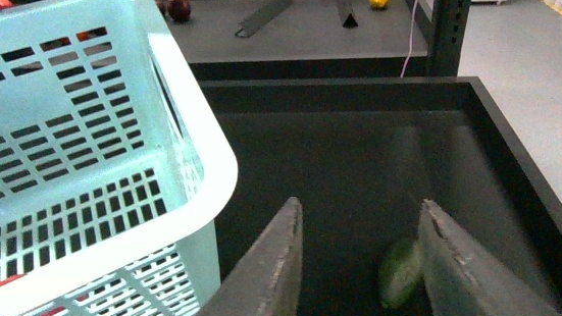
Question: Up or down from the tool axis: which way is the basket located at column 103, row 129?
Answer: down

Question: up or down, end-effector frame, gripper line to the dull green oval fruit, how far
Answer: 33.4 cm down

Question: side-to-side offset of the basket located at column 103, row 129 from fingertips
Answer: 23.5 cm left

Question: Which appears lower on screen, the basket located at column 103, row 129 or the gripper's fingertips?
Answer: the gripper's fingertips

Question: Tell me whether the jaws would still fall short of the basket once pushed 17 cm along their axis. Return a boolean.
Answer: true

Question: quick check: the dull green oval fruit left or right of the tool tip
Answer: right

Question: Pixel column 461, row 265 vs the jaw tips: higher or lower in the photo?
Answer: lower

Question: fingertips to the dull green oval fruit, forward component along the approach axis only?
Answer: ~25.6 cm

